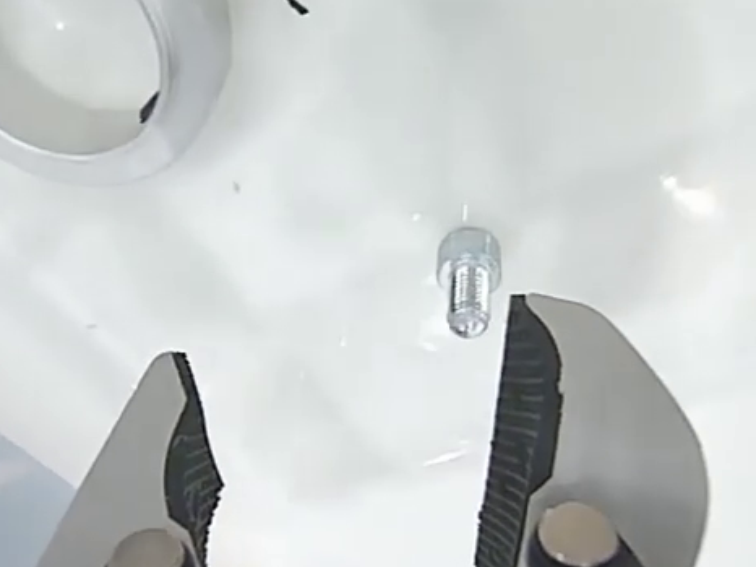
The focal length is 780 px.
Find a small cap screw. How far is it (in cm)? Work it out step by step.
Pixel: (461, 281)
Opposite edges: (468, 225), (468, 338)
Size in pixels = 338 − 225 = 113 px
Real size ≈ 2.2 cm
Depth = focal length × real size ÷ size in pixels = 780 × 2.2 ÷ 113 = 15.2 cm
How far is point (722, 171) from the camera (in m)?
0.14
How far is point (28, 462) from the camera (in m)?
0.21
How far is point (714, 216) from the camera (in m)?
0.14
